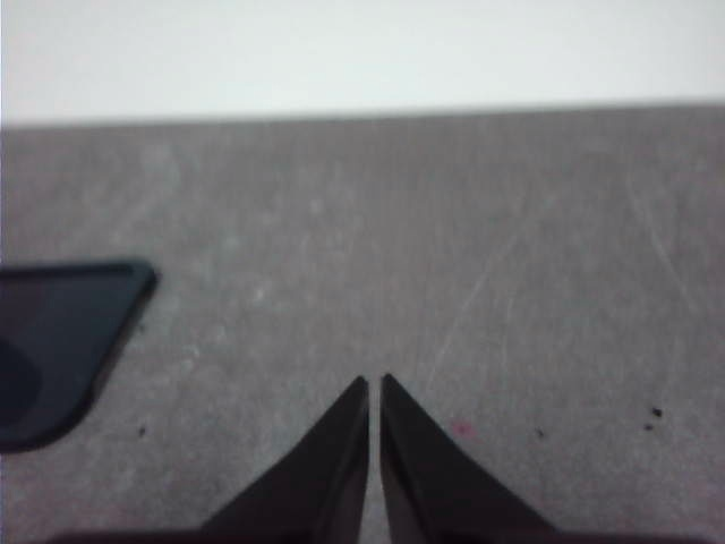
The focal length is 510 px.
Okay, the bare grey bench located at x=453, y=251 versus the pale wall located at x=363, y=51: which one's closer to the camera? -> the bare grey bench
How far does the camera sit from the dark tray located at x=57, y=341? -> approximately 307 millimetres
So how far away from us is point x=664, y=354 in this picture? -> approximately 287 millimetres
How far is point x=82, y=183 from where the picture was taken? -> approximately 505 millimetres
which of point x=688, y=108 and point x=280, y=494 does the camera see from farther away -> point x=688, y=108
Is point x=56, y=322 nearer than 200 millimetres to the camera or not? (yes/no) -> no
